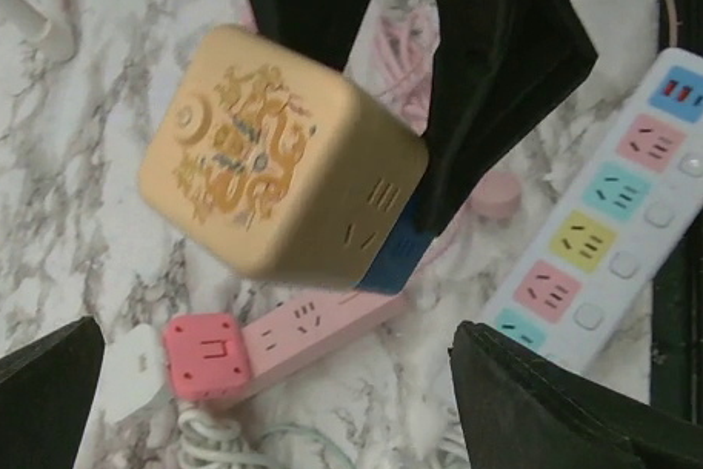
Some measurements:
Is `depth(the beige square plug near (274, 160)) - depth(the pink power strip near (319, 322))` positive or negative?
negative
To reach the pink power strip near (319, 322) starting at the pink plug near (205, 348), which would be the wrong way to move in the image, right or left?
left
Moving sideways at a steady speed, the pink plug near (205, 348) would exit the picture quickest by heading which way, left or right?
left
